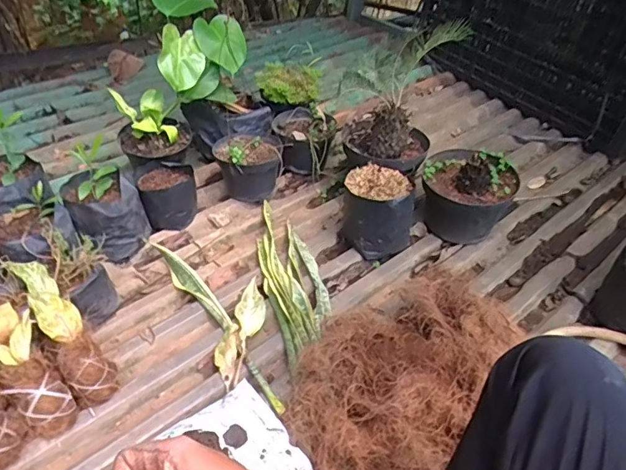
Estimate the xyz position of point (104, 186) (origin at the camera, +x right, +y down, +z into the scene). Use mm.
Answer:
(-446, -105, 1071)

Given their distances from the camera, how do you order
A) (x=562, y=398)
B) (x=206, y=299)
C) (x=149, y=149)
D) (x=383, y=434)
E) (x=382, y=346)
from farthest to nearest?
(x=149, y=149)
(x=206, y=299)
(x=382, y=346)
(x=383, y=434)
(x=562, y=398)

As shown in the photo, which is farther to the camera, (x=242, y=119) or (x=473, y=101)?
(x=473, y=101)

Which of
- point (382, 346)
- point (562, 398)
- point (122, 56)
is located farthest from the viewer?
point (122, 56)

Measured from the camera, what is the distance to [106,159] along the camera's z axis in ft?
4.51

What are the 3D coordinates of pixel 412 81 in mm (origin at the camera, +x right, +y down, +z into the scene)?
(375, -579, 1889)

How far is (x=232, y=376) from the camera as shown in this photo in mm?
886

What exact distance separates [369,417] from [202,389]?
0.31 metres

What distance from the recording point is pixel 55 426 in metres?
0.78

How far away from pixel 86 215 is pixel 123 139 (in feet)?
0.89

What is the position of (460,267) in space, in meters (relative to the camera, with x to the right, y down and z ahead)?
(0.328, 0.072, 1.113)

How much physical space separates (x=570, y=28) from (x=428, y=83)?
587 mm

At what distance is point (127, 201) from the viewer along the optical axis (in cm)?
106.0

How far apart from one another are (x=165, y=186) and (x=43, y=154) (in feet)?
1.52

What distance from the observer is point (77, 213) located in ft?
3.31

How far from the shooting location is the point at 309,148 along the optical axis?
1229mm

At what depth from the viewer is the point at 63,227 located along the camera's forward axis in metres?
1.01

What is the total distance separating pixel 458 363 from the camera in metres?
0.79

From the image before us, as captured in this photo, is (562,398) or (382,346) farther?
(382,346)

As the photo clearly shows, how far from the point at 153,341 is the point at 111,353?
0.251 ft

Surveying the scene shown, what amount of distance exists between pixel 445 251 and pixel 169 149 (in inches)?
27.81

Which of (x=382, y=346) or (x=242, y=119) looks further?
(x=242, y=119)

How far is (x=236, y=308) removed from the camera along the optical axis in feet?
3.33
